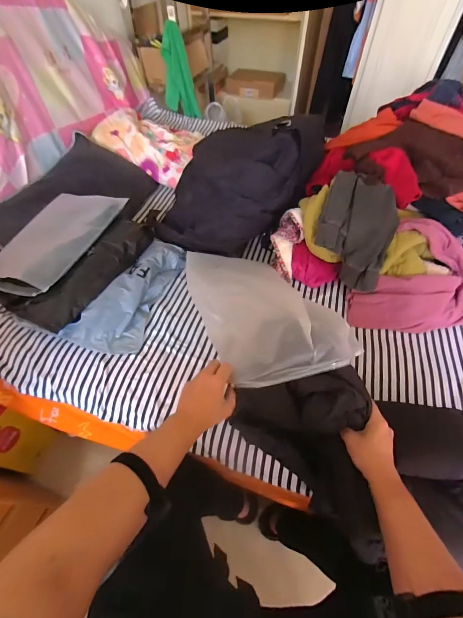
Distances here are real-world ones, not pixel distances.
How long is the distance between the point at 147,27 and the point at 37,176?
3.571 ft

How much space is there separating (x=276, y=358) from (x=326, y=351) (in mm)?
87

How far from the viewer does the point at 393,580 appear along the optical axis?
34.5 cm

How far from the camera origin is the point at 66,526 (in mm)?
273

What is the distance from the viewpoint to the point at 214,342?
64.7cm

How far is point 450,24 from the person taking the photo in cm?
134.0

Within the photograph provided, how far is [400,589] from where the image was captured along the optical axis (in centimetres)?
33.1

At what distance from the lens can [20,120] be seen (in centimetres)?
97.7

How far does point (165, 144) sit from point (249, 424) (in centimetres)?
116.0

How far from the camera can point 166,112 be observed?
59.83 inches

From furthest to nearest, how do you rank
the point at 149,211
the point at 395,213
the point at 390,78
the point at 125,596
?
the point at 390,78
the point at 149,211
the point at 395,213
the point at 125,596

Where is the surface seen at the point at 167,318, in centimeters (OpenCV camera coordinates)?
(-18.3, 2.7, 82.4)

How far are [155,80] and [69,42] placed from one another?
0.58 metres

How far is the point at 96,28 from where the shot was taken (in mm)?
1115

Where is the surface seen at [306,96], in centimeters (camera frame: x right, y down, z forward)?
(53.4, -151.2, 204.3)

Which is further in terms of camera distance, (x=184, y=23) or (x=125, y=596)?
(x=184, y=23)

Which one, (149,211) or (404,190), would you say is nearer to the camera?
(404,190)

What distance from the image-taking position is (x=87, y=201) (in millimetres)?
870

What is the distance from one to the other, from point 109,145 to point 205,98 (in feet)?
3.60

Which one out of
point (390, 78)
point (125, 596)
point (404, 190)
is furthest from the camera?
point (390, 78)

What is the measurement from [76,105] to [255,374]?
129.7 cm

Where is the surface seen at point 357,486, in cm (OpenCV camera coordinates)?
(19.6, 27.7, 44.8)

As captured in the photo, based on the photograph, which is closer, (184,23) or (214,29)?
(184,23)
